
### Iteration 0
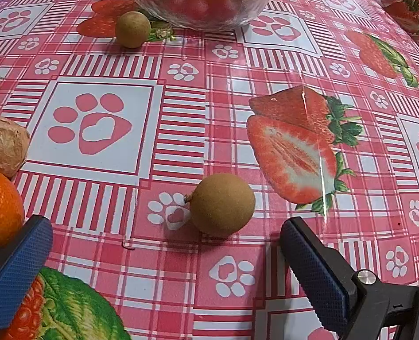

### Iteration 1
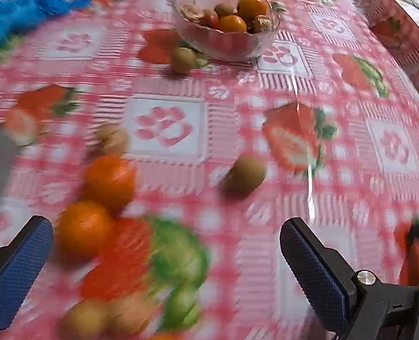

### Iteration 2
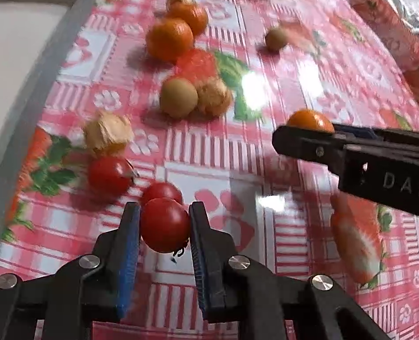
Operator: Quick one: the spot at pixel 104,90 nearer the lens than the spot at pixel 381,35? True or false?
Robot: true
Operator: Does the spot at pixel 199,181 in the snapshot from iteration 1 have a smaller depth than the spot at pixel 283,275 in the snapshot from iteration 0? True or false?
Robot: false
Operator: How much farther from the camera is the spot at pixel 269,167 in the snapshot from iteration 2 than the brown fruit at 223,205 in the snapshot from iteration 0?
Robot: 8.5 centimeters
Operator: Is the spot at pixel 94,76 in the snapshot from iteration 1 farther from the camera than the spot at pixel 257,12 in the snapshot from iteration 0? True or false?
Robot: true
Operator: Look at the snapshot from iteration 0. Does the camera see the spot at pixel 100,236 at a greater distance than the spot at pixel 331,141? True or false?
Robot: false
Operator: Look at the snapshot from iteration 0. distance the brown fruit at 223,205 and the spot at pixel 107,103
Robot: about 9.3 centimeters
